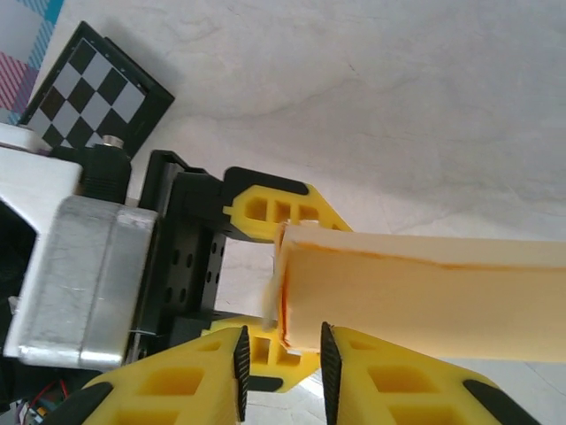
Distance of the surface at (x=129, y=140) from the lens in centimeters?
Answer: Maybe 44.7 cm.
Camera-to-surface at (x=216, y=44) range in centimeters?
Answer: That's 44.5 cm.
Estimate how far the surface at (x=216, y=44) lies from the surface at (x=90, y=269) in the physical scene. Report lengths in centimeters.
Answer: roughly 43.0 cm
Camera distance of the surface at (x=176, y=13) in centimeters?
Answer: I'd say 47.6 cm.
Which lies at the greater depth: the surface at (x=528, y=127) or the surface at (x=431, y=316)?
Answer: Farther: the surface at (x=528, y=127)
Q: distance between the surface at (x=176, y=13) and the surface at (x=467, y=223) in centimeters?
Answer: That's roughly 45.3 cm.
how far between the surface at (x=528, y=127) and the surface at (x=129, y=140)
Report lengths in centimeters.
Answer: I'd say 44.0 cm.
